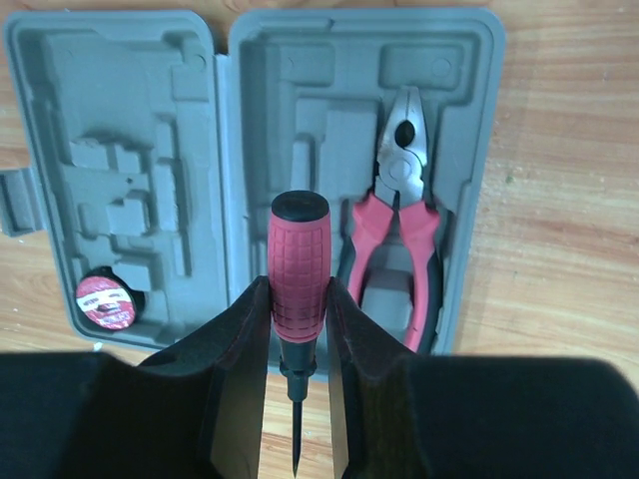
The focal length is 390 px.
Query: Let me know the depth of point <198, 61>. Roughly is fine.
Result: Roughly 20 cm.
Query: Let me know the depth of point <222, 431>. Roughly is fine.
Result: Roughly 7 cm.
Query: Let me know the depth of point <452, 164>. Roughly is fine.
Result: Roughly 18 cm.
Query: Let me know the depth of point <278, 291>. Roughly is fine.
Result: Roughly 13 cm.
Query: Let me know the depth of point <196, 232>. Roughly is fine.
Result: Roughly 24 cm.
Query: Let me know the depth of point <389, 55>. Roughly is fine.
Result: Roughly 18 cm.
